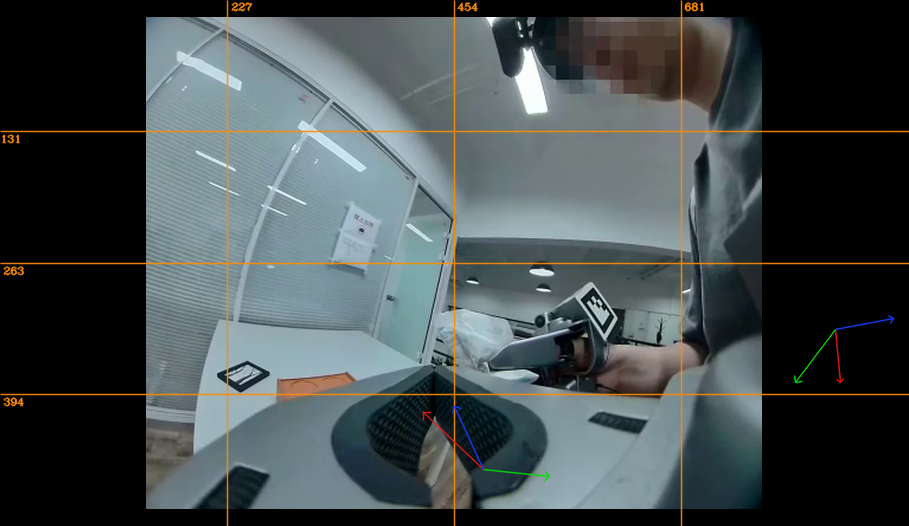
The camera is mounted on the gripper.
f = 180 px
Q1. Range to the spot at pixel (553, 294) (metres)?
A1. 5.66

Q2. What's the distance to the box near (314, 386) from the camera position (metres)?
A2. 0.36

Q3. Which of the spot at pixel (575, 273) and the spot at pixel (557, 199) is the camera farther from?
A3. spot at pixel (575, 273)

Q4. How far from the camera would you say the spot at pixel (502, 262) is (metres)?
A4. 6.10

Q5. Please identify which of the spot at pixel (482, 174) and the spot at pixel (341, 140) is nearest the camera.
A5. spot at pixel (341, 140)

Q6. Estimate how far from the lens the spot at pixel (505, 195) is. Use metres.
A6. 2.51

